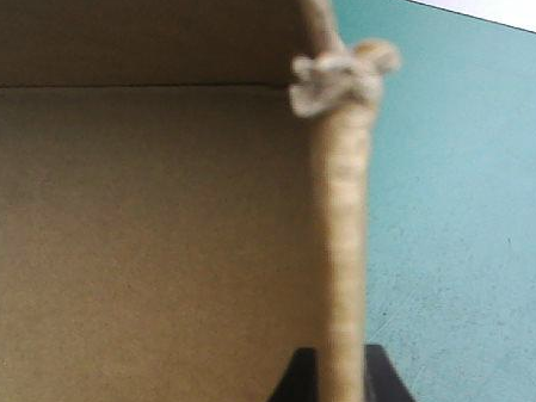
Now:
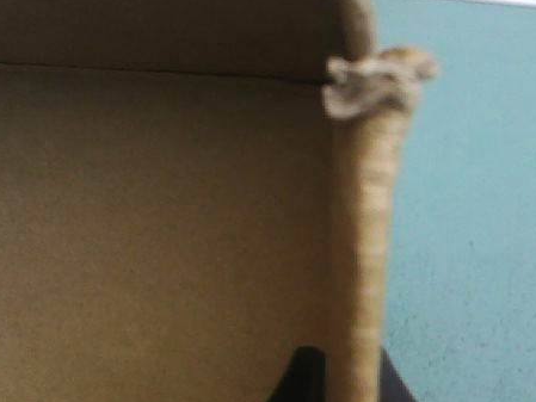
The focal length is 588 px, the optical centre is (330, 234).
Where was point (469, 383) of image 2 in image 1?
[479, 352]
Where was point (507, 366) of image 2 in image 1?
[515, 346]
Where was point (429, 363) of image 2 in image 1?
[449, 329]
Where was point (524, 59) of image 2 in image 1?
out of view
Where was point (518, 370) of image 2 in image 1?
[524, 351]
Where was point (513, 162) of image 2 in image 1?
out of view
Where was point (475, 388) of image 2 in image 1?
[484, 356]
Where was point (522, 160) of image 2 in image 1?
out of view
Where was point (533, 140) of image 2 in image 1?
out of view
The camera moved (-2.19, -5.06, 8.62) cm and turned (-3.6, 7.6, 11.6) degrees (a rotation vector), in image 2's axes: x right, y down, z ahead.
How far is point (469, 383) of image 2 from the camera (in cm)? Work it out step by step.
In image 1: (479, 352)
Lens distortion: small
Corrected for the turn = (479, 352) rotated by (3.6, -7.6, -11.6) degrees = (414, 288)
Shift in y = 288 - 383 = -95 px
Pixels from centre = 288 - 234 = 54 px
Depth = (focal length * move down - pixels from centre * move ahead) / shift = (588 * (-5.06) - 54 * 8.62) / (-95) = (-2975.28 - 465.48) / (-95) = -3440.76 / (-95) = 36.2 cm
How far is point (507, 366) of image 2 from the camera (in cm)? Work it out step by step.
In image 1: (515, 346)
Lens distortion: small
Corrected for the turn = (515, 346) rotated by (3.6, -7.6, -11.6) degrees = (446, 275)
Shift in y = 275 - 366 = -91 px
Pixels from centre = 275 - 234 = 41 px
Depth = (focal length * move down - pixels from centre * move ahead) / shift = (588 * (-5.06) - 41 * 8.62) / (-91) = (-2975.28 - 353.42) / (-91) = -3328.7 / (-91) = 36.6 cm
